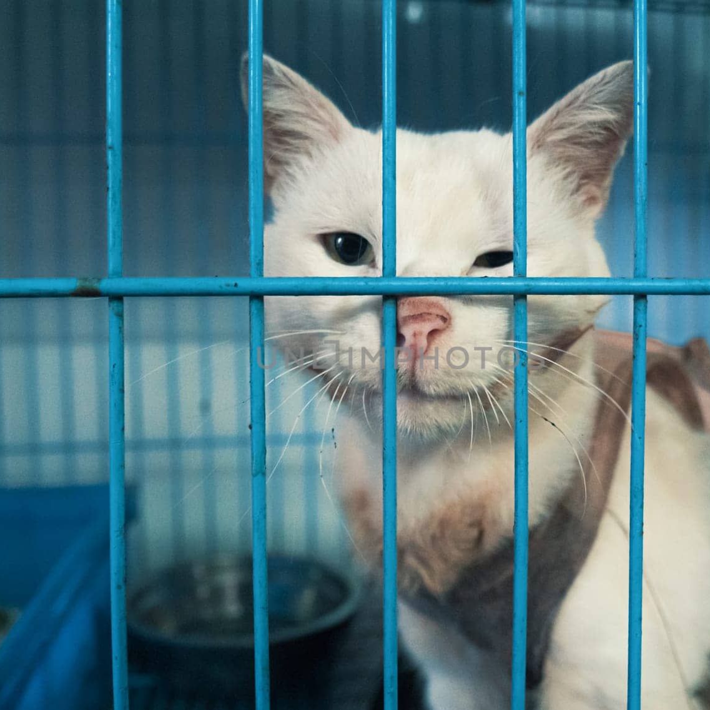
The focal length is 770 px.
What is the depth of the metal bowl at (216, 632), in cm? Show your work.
Endpoints: (127, 609), (353, 609)
Real size ≈ 9.0 cm
Size in the image = 353 - 127 = 226 px
Depth = focal length × real size / size in the image = 770 × 9.0 / 226 = 30.7 cm
